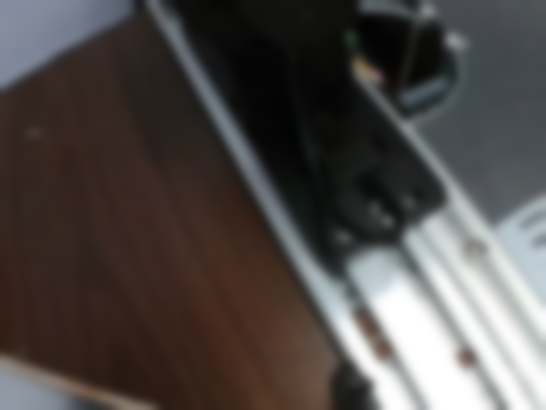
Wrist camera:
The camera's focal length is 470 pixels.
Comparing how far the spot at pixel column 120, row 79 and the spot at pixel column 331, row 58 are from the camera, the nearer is the spot at pixel column 331, row 58.
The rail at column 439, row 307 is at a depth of 19.9 centimetres.
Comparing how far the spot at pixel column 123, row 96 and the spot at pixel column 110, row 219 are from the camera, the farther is the spot at pixel column 123, row 96.
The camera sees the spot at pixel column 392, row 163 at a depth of 22.2 centimetres.
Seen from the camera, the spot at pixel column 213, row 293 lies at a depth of 21.6 centimetres.
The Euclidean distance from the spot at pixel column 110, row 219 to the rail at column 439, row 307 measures 17.2 centimetres.
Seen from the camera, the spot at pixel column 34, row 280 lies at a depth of 23.3 centimetres.
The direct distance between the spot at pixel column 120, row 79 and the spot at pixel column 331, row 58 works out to 15.6 centimetres.
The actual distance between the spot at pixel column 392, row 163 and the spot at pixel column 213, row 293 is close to 10.5 centimetres.
